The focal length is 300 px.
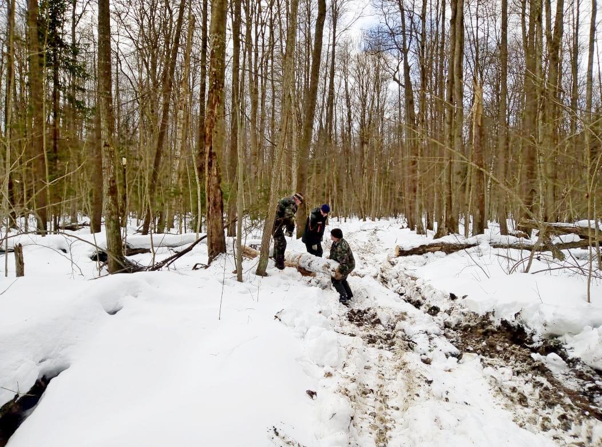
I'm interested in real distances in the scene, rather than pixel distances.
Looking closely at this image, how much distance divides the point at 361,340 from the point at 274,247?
314cm

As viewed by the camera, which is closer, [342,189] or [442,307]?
[442,307]

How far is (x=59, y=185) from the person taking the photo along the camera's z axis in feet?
39.8

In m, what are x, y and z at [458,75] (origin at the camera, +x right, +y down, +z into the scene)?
(4.79, -4.49, 9.18)

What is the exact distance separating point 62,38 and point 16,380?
14968mm

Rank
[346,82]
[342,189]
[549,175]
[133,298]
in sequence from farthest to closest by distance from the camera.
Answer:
1. [342,189]
2. [346,82]
3. [549,175]
4. [133,298]

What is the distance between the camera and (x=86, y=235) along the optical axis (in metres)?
9.08

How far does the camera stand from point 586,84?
11.6 m

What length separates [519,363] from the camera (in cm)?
307

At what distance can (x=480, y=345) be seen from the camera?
11.5 feet

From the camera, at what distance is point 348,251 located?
5.55 m

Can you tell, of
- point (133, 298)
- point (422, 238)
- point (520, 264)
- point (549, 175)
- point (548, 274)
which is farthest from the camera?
point (422, 238)

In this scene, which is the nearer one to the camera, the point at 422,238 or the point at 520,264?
the point at 520,264

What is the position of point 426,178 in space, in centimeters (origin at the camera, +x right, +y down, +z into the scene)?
(638, -228, 1535)

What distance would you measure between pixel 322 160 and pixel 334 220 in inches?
301

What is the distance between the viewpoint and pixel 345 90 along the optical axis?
906 inches

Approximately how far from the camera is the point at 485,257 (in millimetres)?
6488

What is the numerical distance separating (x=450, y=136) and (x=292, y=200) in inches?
240

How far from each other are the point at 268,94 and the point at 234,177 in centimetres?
764

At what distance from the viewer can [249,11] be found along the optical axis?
10.1m

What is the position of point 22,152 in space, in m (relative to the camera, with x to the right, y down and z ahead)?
(-3.62, -0.92, 3.93)

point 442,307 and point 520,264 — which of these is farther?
point 520,264

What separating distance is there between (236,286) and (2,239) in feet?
9.93
